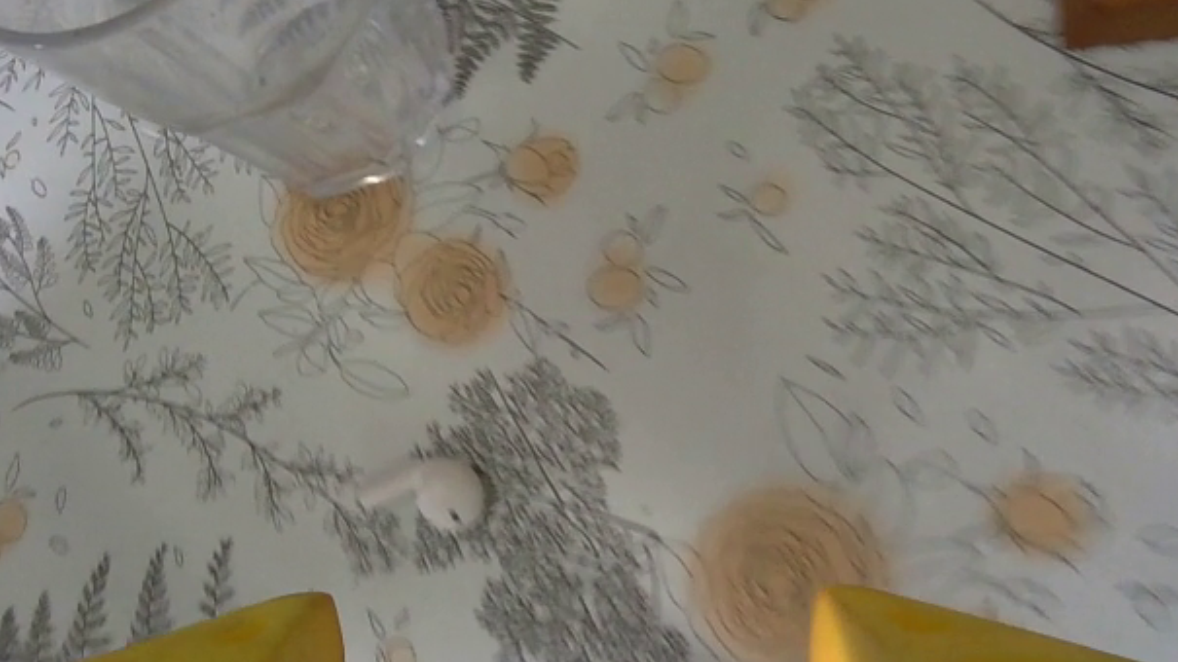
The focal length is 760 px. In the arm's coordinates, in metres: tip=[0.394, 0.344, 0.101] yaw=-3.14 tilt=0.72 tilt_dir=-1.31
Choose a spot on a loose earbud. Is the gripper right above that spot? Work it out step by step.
Loose earbud: at (435, 491)
Where the gripper would land: (653, 585)
Error right in the picture: about -0.050 m
Error up in the picture: about 0.021 m
Picture right, in the arm's axes = (cos(yaw), sin(yaw)) = (cos(-3.14), sin(-3.14)) = (-1.000, -0.002)
Picture up, in the arm's axes = (-sin(yaw), cos(yaw)) = (0.002, -1.000)
Move = error right * picture right + error up * picture up = -0.050 * (-1.000, -0.002) + 0.021 * (0.002, -1.000) = (0.050, -0.021) m
Goal = tip + move = (0.394, 0.344) + (0.050, -0.021) = (0.444, 0.323) m
Distance to move = sqrt(0.050^2 + (-0.021)^2) = 0.054 m
Lined up (within 0.02 m)? 0.054 >= 0.02, so no
